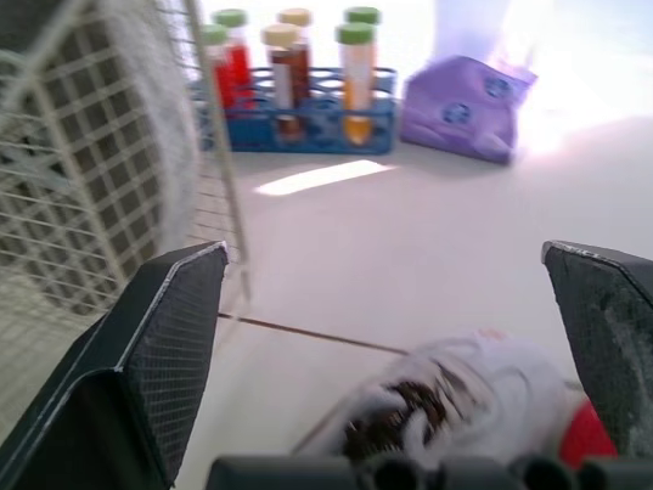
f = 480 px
(1) Please tell me the depth of the surface at (455,412) as seen from the camera. Use inches. Answer in JSON.
Solution: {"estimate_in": 7.9}
(2) Work out how far the surface at (248,73) is from the camera's viewpoint. Use inches. Answer in JSON.
Solution: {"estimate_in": 18.5}
(3) In this picture, how far from the camera is the surface at (489,163) in inches? Answer in JSON.
Solution: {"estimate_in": 19.0}
(4) Please compute the straight-line distance between the surface at (248,73) and the surface at (356,107). Use inches. Answer in JSON.
Solution: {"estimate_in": 4.4}
(5) checking depth order, the surface at (600,326) or the surface at (356,107) nearer the camera? Answer in JSON.
Solution: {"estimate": "surface at (600,326)"}
(6) What is the direct line distance between the surface at (426,123) and the surface at (150,348) in inches? Answer in JSON.
Solution: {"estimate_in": 16.5}
(7) Guess how far the surface at (150,348) is from the lens. Use inches. Answer in JSON.
Solution: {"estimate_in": 2.6}
(8) At what distance from the camera does the surface at (426,123) appear in inches? Answer in JSON.
Solution: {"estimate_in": 17.6}
